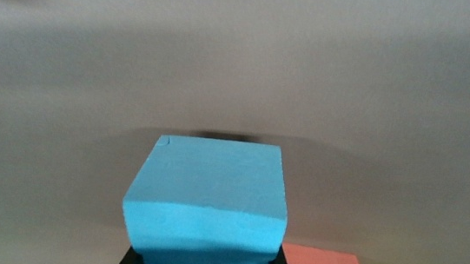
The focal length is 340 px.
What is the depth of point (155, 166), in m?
0.14
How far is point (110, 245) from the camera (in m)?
0.24
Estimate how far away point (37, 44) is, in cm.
18.2
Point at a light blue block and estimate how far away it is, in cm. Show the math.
Position in the image: (204, 205)
Edge pixels: (125, 219), (283, 236)
Size in the image = sqrt((283 - 125)**2 + (236 - 219)**2) = 159 px
True size ~ 5.9 cm
Depth = focal length * true size / size in the image = 340 * 5.9 / 159 = 12.6 cm
